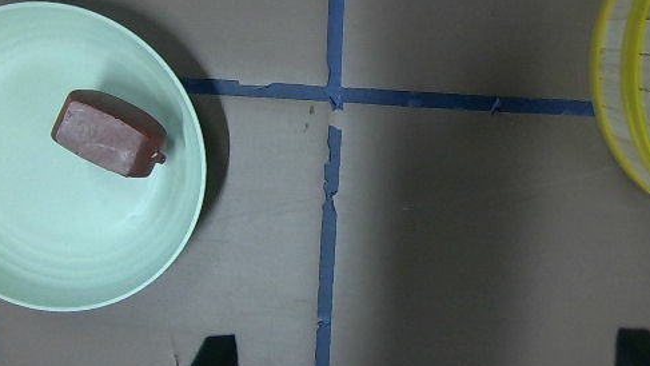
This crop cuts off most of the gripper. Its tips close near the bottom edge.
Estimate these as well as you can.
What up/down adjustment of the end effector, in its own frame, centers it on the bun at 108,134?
It's 1.2 inches up in the gripper's frame.
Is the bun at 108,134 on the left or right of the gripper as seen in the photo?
Pretty sure it's left.
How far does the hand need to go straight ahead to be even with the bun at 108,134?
8.4 inches forward.
